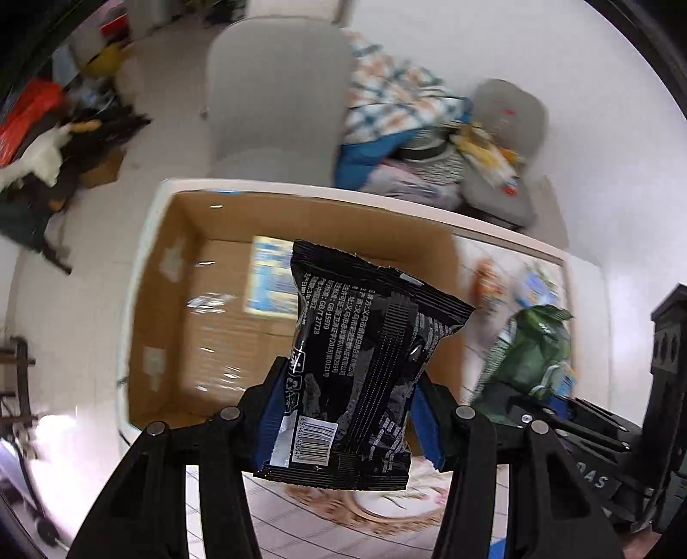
1. Now find how far pixel column 370, row 395 is from pixel column 446, row 236. (in cm)
Roughly 24.2 centimeters.
2. Depth estimate for pixel column 338, row 185, please. (in cm)
Close to 84.1 centimeters.
3. Distance from camera to pixel column 161, row 131 minus distance to pixel column 290, row 78: what is it (cm)?
Close to 60.9 centimeters.
4. How far away does pixel column 446, row 236 sit from the point where this was shot (cm)?
Approximately 29.0 centimeters.
5. What's the camera's distance to pixel column 370, row 395 (cm)?
Roughly 10.2 centimeters from the viewpoint.
6. What is the depth value of pixel column 381, row 450 (cm)?
Roughly 10.1 centimeters from the viewpoint.
